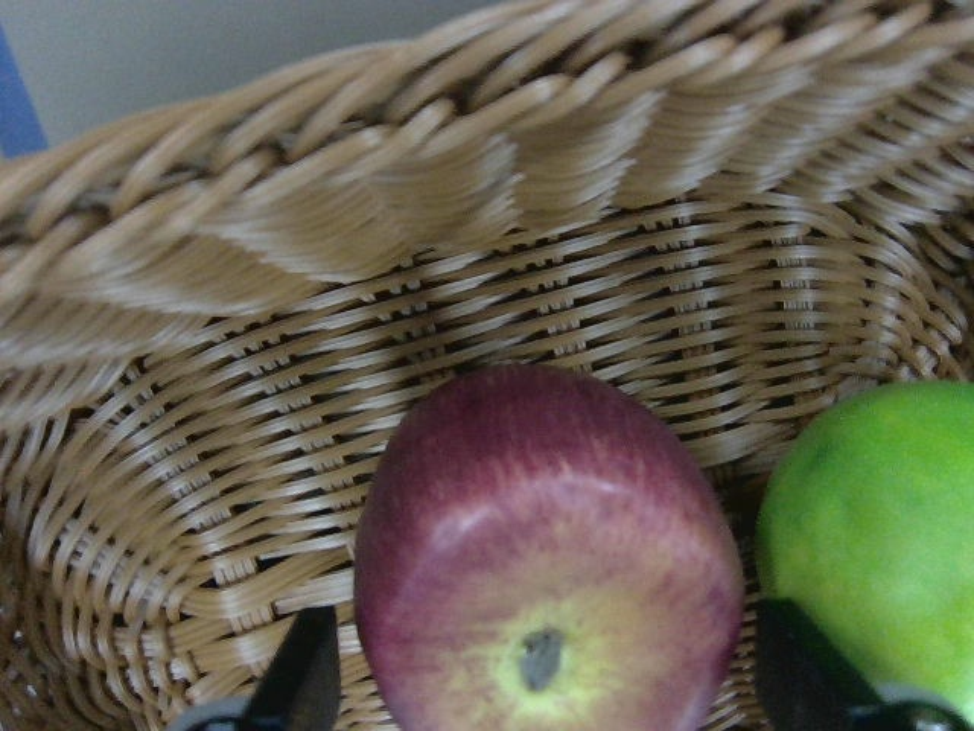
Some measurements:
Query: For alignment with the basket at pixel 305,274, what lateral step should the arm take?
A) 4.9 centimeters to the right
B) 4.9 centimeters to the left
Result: B
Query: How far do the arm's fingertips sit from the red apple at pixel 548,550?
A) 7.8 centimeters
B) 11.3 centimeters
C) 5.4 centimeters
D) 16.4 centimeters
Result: C
